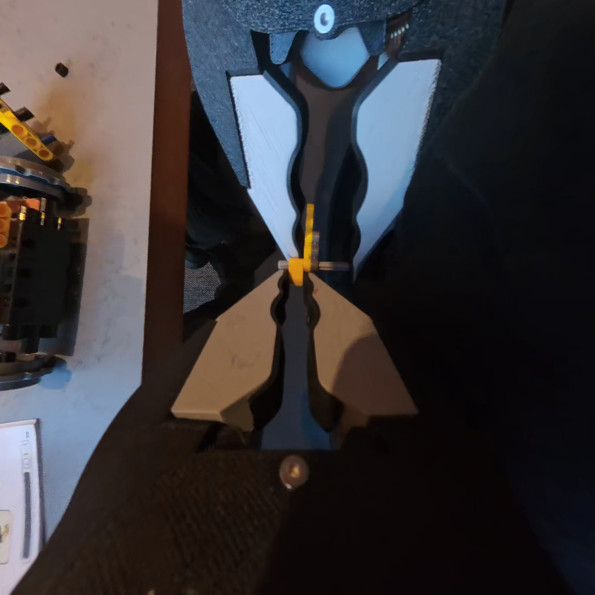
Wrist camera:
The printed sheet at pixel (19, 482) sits 161 mm from the camera.
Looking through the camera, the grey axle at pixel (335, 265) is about 136 mm away.
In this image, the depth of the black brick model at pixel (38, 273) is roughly 140 mm.
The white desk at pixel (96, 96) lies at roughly 170 mm from the camera.
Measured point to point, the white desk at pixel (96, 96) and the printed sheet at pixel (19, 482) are 260 mm apart.
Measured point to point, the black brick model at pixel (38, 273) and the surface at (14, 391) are 96 mm apart.
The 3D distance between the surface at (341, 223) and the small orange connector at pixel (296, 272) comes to 57 mm.
